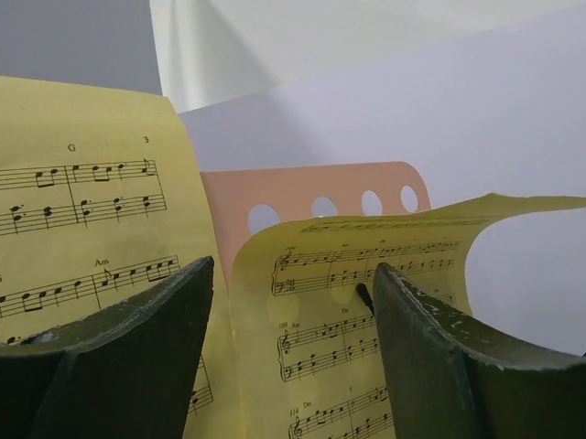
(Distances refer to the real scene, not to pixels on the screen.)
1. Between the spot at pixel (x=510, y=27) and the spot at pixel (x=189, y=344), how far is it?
0.677 m
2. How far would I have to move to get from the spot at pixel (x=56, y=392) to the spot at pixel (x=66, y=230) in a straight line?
0.111 m
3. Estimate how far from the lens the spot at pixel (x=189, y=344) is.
0.120 m
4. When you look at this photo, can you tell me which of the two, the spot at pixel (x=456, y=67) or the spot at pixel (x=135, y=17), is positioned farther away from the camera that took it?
the spot at pixel (x=135, y=17)
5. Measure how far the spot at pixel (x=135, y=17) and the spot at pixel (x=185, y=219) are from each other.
0.677 m
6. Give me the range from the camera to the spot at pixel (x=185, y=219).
0.186 m
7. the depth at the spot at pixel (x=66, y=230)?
0.155 m
